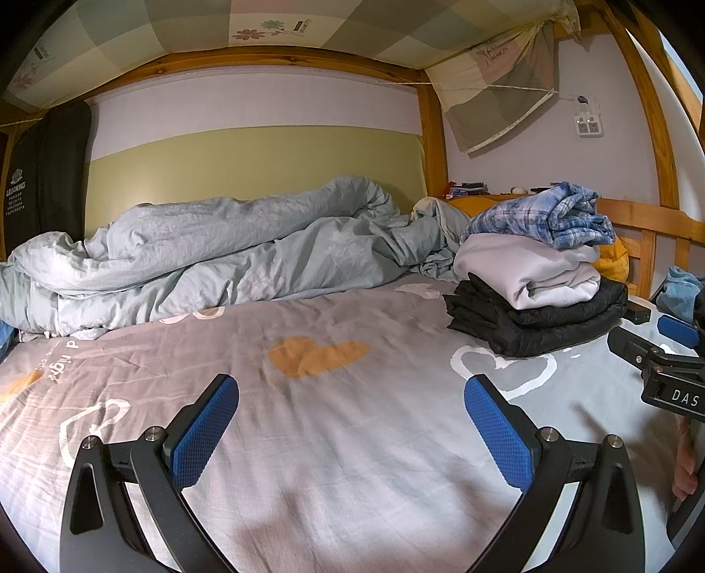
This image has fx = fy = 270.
<question>camera to the surface at x=434, y=110 distance pls
I need it in centimeters. Roughly is fine.</question>
<answer>106 centimetres</answer>
<question>Estimate how far from the lens the surface at x=456, y=217 is. I need it in centimeters. Roughly is fine.</question>
<answer>75 centimetres</answer>
<question>Checking: how far is the surface at x=136, y=225 from my camera right now (centimeters)? Roughly is fine.</question>
<answer>48 centimetres</answer>
<question>Do you think the surface at x=314, y=355 or the surface at x=262, y=474 is closer to the camera?</question>
<answer>The surface at x=262, y=474</answer>
<question>How much distance separates the camera from the surface at x=243, y=113 (centimeters)? Roughly is fine.</question>
<answer>78 centimetres</answer>
<question>Looking at this photo, what's the depth of the surface at x=286, y=493 (centimeters)? Roughly is fine.</question>
<answer>15 centimetres</answer>
<question>How much distance lies between the surface at x=243, y=113 and the surface at x=262, y=474, point to point (centimeters)? Roughly is fine.</question>
<answer>108 centimetres</answer>
